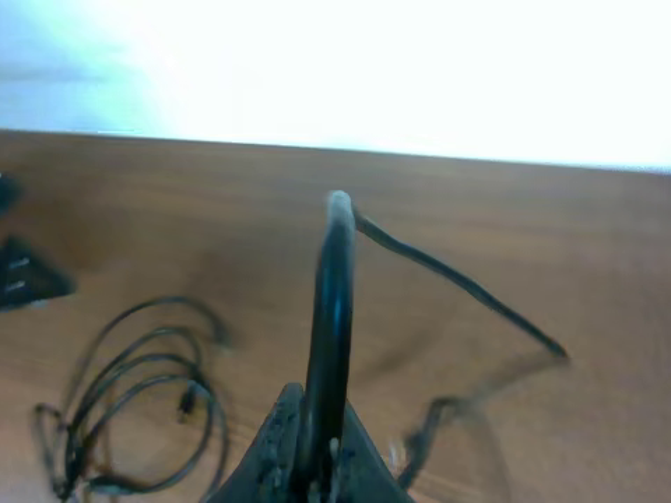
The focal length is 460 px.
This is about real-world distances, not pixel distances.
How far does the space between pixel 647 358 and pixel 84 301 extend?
0.66 m

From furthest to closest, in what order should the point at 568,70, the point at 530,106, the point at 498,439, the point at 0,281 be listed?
the point at 530,106
the point at 568,70
the point at 498,439
the point at 0,281

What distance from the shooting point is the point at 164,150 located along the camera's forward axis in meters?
0.76

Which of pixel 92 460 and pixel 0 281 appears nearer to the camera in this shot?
pixel 0 281

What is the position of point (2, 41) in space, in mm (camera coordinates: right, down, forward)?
(-528, -333, 689)

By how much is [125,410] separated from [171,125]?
0.46 metres

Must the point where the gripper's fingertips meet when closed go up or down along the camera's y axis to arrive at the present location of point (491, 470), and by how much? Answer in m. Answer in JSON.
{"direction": "down", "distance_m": 0.159}

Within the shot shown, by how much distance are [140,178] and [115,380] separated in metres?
0.34

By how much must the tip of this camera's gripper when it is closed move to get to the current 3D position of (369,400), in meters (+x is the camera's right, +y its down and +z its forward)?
(0.038, 0.115, 0.364)

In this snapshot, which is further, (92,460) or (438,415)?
(92,460)

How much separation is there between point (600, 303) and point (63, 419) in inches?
23.60

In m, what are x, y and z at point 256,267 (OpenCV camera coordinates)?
(-0.102, 0.021, 0.579)

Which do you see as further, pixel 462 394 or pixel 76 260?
pixel 76 260

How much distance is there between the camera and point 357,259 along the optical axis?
559mm

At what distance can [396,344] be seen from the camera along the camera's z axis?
48.7 cm

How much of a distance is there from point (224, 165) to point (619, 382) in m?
0.58

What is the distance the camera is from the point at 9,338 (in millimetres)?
583

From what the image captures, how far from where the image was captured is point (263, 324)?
1.735 feet

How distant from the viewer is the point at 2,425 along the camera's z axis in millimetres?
512

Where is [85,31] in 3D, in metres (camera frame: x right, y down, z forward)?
(-0.354, -0.313, 0.623)

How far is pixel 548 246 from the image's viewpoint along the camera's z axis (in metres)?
0.52

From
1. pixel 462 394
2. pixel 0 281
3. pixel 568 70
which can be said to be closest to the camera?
pixel 0 281

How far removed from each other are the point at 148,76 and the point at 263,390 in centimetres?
49.0

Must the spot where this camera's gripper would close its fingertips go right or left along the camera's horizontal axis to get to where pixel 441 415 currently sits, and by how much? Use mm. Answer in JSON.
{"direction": "right", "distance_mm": 105}

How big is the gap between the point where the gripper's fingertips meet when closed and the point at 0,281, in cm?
38.9

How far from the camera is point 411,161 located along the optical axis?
0.64 m

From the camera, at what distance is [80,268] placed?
0.63m
